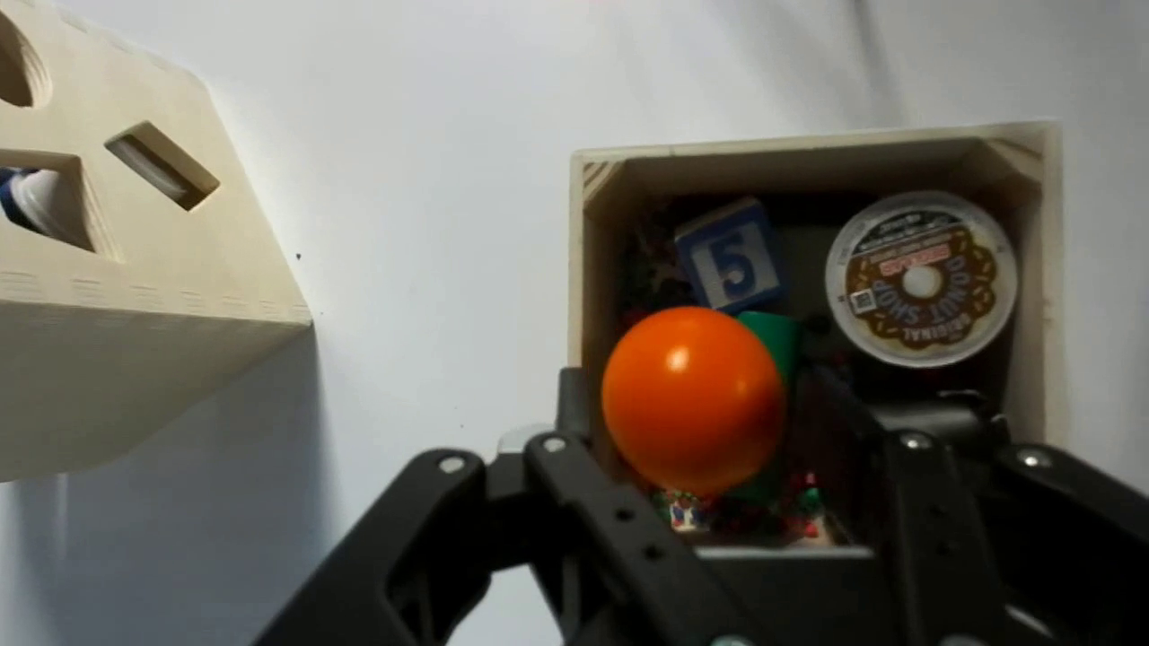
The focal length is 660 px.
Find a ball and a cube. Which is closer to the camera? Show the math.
Ball: pixel (693, 400), depth ~ 16.2 cm
Cube: pixel (731, 257), depth ~ 20.7 cm
Comparison: 16.2 < 20.7
Closer: ball
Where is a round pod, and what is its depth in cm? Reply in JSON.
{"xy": [923, 278], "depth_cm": 18.2}
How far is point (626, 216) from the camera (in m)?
0.233
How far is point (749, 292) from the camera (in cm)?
20.7
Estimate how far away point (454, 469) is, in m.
0.114
